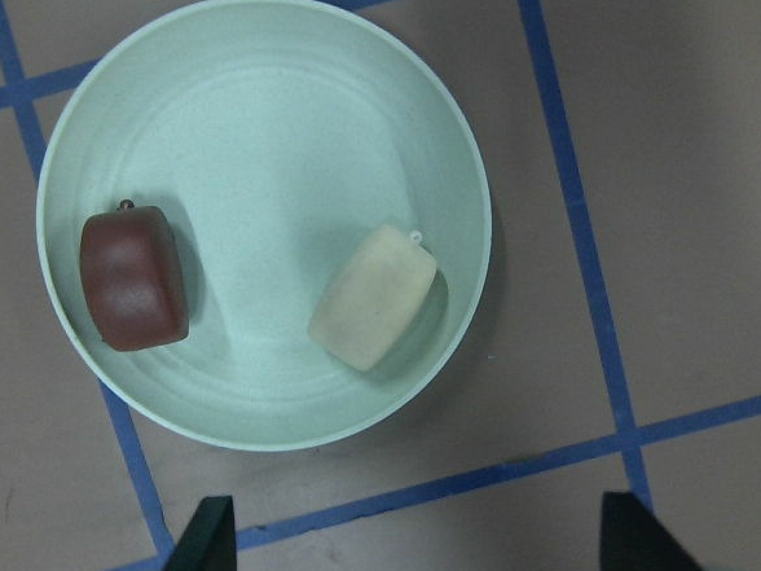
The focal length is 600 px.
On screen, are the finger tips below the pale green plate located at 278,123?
yes
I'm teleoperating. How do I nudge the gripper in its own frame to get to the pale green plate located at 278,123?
5.3 centimetres to the left; 12.3 centimetres up; 13.1 centimetres forward
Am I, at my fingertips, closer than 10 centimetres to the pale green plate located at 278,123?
no
